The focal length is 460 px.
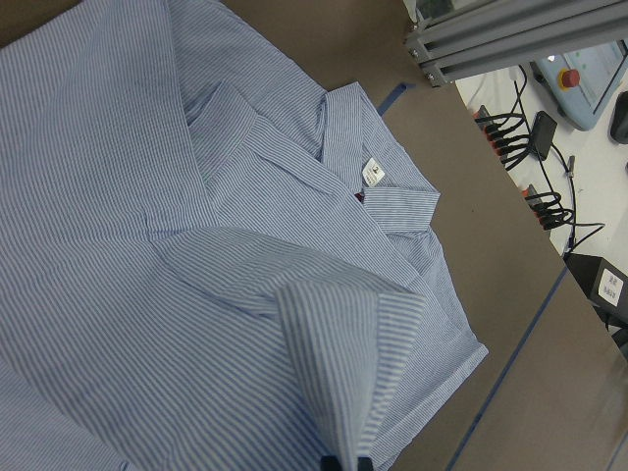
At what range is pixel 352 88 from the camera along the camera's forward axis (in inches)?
18.17

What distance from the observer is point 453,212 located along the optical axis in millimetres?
560

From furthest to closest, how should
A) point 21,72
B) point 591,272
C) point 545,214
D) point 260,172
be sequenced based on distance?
1. point 591,272
2. point 545,214
3. point 260,172
4. point 21,72

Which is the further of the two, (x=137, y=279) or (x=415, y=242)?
(x=415, y=242)

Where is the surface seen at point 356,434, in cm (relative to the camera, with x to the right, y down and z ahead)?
(1.5, 6.8, 15.8)

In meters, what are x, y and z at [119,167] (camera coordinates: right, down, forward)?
(-0.154, -0.056, 0.360)

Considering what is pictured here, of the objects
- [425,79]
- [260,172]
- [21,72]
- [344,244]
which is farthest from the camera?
[425,79]

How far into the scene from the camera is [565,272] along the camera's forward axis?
69.5 cm

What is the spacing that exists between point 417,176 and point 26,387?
421 mm

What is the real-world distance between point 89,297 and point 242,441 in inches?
7.23

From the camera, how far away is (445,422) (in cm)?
58.6

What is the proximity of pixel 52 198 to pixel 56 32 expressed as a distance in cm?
12.0

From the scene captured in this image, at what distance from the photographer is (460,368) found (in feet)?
1.867

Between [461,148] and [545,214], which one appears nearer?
[461,148]

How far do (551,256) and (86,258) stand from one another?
0.618 m

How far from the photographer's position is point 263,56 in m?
0.414

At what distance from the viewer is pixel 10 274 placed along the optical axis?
32.5cm

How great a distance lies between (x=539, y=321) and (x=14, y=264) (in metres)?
0.655

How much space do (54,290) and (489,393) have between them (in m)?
0.551

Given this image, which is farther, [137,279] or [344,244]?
[344,244]

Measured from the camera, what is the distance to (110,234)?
1.182ft

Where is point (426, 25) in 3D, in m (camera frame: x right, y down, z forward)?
(0.116, -0.221, 0.474)

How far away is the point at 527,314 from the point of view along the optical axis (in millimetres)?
656
